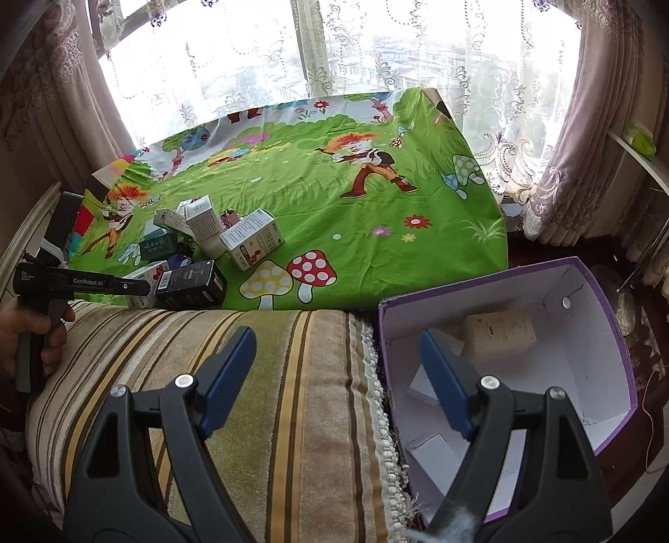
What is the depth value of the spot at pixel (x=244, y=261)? 30.2 centimetres
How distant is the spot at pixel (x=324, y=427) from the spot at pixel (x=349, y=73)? 79.8 centimetres
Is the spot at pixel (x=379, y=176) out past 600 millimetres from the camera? no
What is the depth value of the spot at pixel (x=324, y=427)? 12.5 centimetres
